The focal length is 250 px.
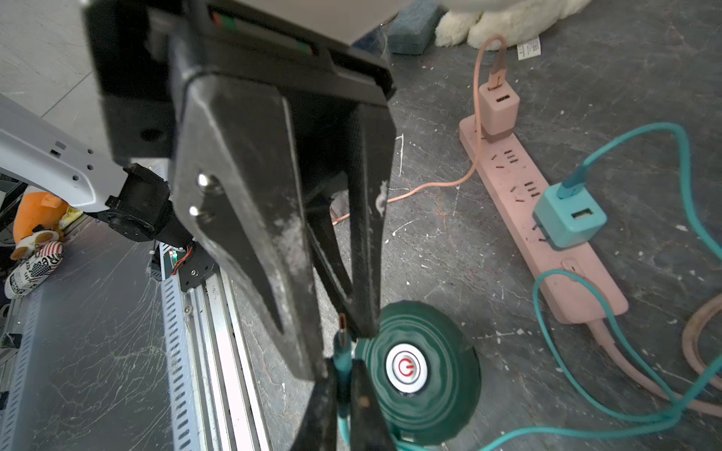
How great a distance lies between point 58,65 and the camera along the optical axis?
17.98 inches

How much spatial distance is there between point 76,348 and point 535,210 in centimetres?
73.0

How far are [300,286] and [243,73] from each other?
5.5 centimetres

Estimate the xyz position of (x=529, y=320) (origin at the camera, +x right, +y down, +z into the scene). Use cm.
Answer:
(17.1, 8.3, 23.8)

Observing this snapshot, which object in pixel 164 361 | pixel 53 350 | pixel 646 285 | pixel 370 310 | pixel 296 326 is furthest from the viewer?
pixel 53 350

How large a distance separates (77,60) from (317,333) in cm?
70.1

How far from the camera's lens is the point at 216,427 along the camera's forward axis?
0.31 metres

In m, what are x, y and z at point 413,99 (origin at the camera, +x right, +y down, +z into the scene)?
(0.102, -0.183, 0.391)

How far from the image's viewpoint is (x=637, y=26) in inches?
12.02

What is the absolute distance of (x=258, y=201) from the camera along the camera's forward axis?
66 mm

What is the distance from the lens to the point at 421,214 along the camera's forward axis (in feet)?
1.04

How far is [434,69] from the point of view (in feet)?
1.31

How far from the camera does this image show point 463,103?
355 millimetres

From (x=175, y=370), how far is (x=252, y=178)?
0.42 meters

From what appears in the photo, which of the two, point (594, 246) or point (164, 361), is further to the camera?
point (164, 361)

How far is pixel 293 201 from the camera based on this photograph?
0.07 meters

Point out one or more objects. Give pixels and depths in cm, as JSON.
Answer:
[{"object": "red power sign", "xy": [404, 367], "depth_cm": 16.2}, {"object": "green grinder", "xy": [450, 391], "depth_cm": 14.9}]
